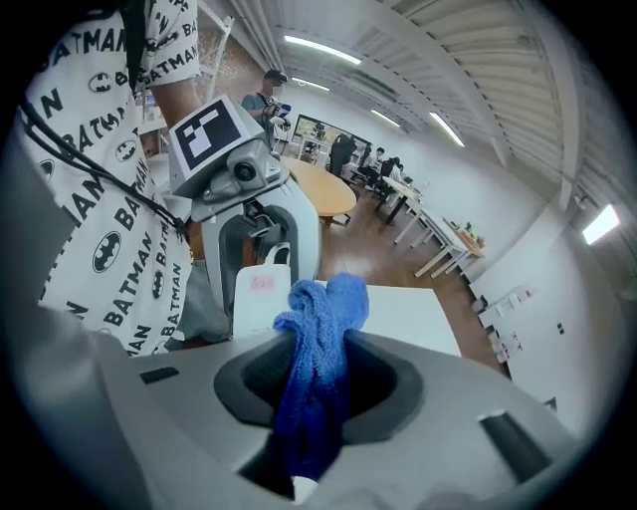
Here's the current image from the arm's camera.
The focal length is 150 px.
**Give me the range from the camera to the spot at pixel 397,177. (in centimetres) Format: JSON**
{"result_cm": 338.4}

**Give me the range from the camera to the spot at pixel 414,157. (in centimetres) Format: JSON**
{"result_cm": 411.0}

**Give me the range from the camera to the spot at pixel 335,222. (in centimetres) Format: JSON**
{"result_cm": 233.6}

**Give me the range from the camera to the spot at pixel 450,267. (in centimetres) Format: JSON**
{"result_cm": 257.7}

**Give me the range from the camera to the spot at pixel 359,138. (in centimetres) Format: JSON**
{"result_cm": 471.1}

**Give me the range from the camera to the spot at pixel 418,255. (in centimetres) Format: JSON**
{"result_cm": 264.0}

